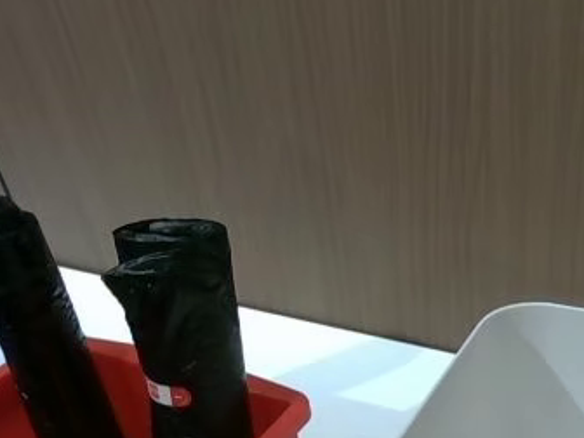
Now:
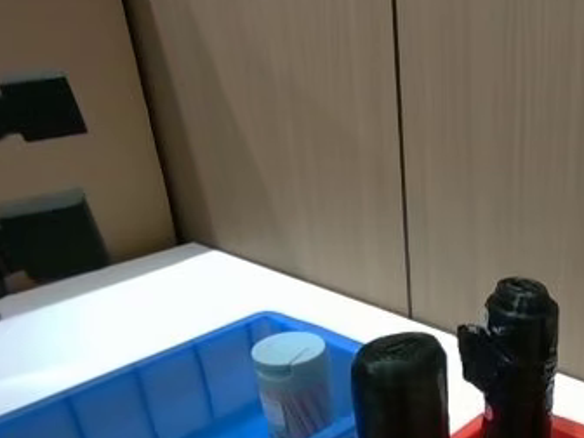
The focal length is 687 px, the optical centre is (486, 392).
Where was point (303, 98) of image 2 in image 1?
out of view
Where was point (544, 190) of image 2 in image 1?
[116, 98]
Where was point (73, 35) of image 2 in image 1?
out of view
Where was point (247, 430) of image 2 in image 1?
out of view
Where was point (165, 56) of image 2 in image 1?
out of view
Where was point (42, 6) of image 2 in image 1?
out of view
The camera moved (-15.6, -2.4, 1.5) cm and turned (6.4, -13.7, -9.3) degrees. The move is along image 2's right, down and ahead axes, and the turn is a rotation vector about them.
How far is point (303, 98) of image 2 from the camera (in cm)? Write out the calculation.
Same point in image 1: out of view, so can't triangulate
Depth by eye ≈ 66.1 cm
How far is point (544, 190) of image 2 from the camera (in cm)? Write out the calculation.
Same point in image 1: (116, 98)
Lens distortion: small
Without the rotation = (116, 98) rotated by (-6.4, 13.7, 9.3) degrees = (355, 169)
Parallax in x = 355 − 544 = -189 px
Pixels from centre = 355 − 486 = -131 px
Depth = (focal length × move right − pixels from centre × move ahead) / parallax = (687 × (-15.6) − (-131) × 1.5) / (-189) = (-10717.2 − (-196.5)) / (-189) = -10520.7 / (-189) = 55.7 cm
